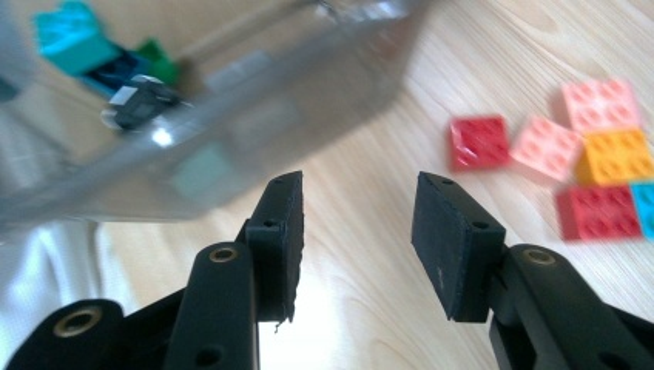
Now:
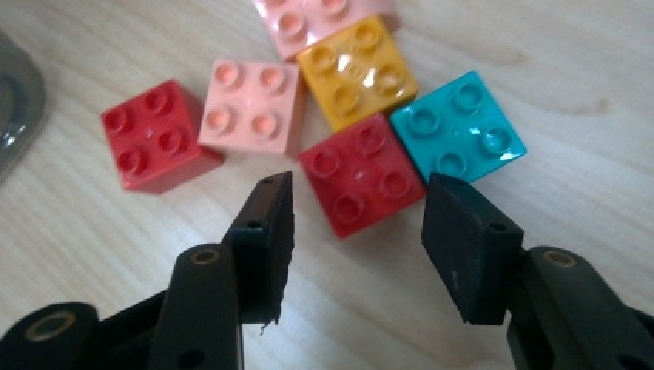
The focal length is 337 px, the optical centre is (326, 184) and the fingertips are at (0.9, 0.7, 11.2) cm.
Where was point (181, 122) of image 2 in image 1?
[502, 142]
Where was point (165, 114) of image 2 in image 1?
[493, 134]
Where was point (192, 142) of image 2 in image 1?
[502, 155]
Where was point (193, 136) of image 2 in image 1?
[505, 152]
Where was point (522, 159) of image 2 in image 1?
out of view
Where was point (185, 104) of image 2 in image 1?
[505, 132]
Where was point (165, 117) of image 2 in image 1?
[492, 136]
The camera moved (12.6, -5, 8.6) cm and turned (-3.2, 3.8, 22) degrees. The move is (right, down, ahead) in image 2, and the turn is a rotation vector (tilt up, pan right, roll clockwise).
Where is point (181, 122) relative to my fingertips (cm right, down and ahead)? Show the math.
Match in image 1: (502, 142)
Lens distortion: small
With the camera's turn undone = (502, 142) rotated by (3.2, -3.8, -22) degrees = (446, 67)
Parallax in x = 446 - 181 = 265 px
Pixels from centre = 446 - 326 = 120 px
Depth = (focal length * move right - pixels from centre * move ahead) / parallax = (337 * 12.6 - 120 * 8.6) / 265 = (4246.2 - 1032) / 265 = 3214.2 / 265 = 12.1 cm
Right of the camera = (x - centre x) * depth / focal length = (181 - 326) * 12.1 / 337 = -5.2 cm
Down from the camera = (y - centre y) * depth / focal length = (122 - 184) * 12.1 / 337 = -2.2 cm
Offset = (right, down, depth) - fingertips = (-5.2, -2.2, 12.1) - (0.9, 0.7, 11.2) = (-6.1, -2.9, 0.9) cm
If I closed now, would that point be between the fingertips? no
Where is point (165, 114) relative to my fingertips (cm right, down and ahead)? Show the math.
Match in image 1: (493, 134)
Lens distortion: small
With the camera's turn undone = (493, 134) rotated by (3.2, -3.8, -22) degrees = (435, 62)
Parallax in x = 435 - 165 = 270 px
Pixels from centre = 435 - 326 = 109 px
Depth = (focal length * move right - pixels from centre * move ahead) / parallax = (337 * 12.6 - 109 * 8.6) / 270 = (4246.2 - 937.4) / 270 = 3308.8 / 270 = 12.3 cm
Right of the camera = (x - centre x) * depth / focal length = (165 - 326) * 12.3 / 337 = -5.9 cm
Down from the camera = (y - centre y) * depth / focal length = (114 - 184) * 12.3 / 337 = -2.6 cm
Offset = (right, down, depth) - fingertips = (-5.9, -2.6, 12.3) - (0.9, 0.7, 11.2) = (-6.8, -3.3, 1.1) cm
If I closed now, would that point be between the fingertips? no
